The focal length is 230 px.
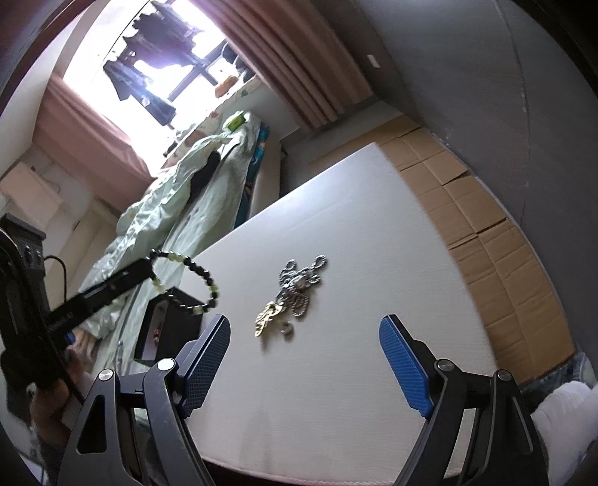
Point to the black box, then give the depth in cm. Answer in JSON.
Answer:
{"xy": [172, 317], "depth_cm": 27.1}

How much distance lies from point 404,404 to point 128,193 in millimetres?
2509

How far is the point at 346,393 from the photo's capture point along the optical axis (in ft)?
0.469

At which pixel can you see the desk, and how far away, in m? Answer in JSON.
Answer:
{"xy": [373, 261], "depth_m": 0.191}

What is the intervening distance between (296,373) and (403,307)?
0.103m

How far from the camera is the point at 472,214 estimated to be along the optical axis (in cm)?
56.7

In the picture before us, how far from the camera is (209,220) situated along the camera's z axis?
0.604 meters

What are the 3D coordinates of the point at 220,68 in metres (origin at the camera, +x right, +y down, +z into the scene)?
(-0.896, -2.080, 1.777)

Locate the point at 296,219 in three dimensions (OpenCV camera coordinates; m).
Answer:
(-0.007, -0.050, 0.296)

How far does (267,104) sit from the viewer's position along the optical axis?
141.2 centimetres

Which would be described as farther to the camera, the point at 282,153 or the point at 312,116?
the point at 282,153

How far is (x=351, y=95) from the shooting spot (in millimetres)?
1294

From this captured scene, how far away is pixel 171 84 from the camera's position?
69.91 inches

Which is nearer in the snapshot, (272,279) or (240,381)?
(240,381)

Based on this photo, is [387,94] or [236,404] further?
[387,94]

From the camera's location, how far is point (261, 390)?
0.186 m

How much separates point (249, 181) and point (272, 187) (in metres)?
0.195

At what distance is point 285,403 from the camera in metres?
0.166

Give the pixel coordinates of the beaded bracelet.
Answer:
(194, 276)

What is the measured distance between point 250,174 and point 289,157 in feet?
2.503

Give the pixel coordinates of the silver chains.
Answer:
[299,284]
